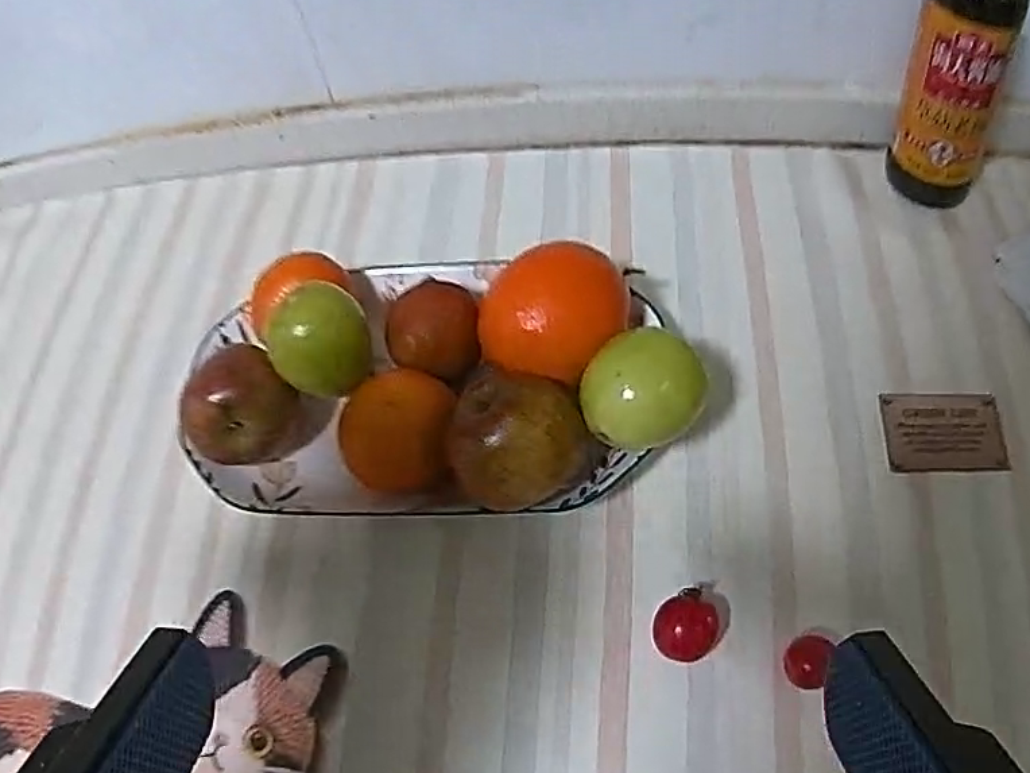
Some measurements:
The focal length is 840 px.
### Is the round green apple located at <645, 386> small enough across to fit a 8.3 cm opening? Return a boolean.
true

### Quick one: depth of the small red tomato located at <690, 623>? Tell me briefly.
It's roughly 36.3 cm from the lens.

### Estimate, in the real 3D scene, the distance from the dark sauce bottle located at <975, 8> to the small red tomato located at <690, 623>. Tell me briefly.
Straight line: 35.9 cm.

